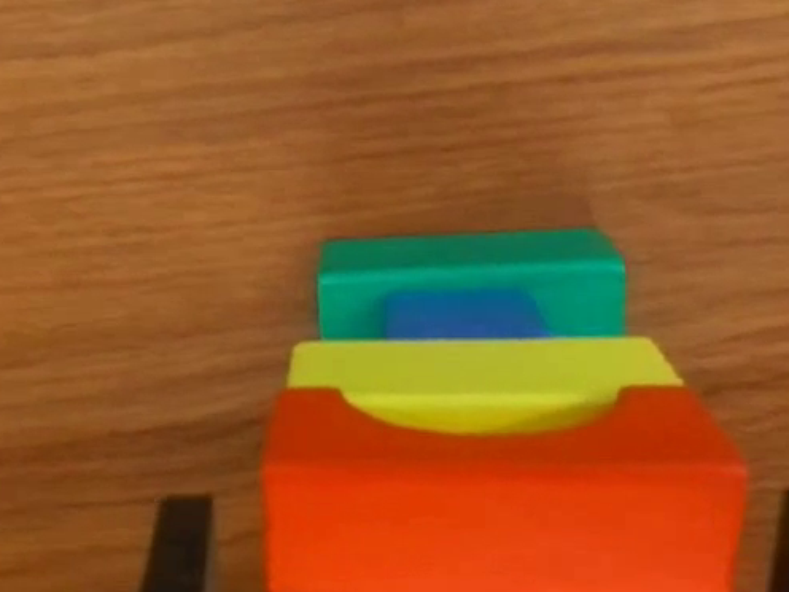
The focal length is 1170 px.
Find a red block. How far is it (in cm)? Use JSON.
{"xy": [516, 546], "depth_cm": 15.4}
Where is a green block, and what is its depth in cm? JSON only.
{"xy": [557, 264], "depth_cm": 22.5}
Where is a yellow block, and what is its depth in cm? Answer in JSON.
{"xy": [452, 387], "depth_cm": 17.5}
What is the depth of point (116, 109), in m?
0.249
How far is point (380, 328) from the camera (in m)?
0.229
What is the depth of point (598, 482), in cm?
15.1
